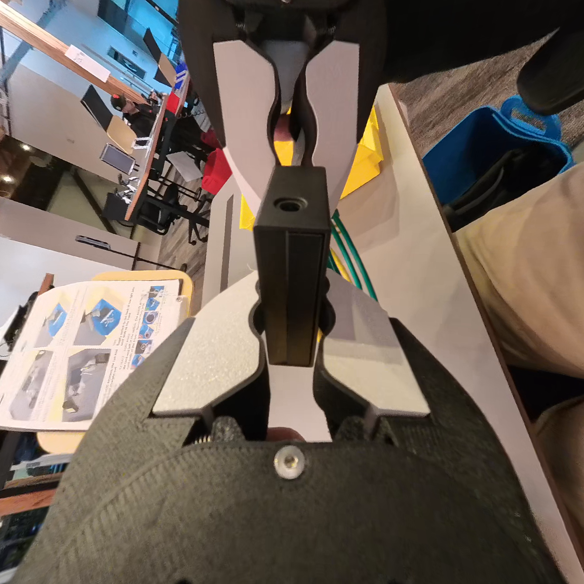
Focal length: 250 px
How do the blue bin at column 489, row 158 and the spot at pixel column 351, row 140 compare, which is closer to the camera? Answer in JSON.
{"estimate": "spot at pixel column 351, row 140"}
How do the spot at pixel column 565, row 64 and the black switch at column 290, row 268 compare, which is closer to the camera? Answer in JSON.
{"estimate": "black switch at column 290, row 268"}
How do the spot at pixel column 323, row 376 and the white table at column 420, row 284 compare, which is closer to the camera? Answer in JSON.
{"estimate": "spot at pixel column 323, row 376"}
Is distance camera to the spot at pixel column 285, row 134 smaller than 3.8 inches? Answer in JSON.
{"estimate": false}
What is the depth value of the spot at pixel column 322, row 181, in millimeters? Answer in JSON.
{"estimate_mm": 94}
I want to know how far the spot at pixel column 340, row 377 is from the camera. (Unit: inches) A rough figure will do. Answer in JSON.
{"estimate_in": 3}
